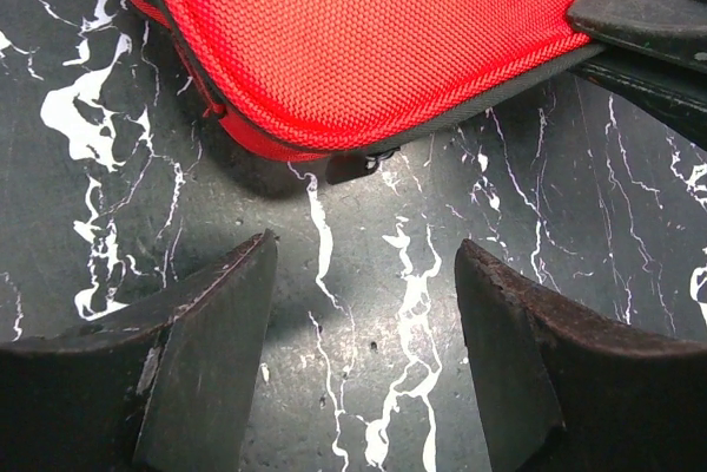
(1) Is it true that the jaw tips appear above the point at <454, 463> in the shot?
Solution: Yes.
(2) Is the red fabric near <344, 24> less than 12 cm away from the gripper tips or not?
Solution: Yes.
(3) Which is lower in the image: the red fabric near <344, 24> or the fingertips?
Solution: The fingertips.
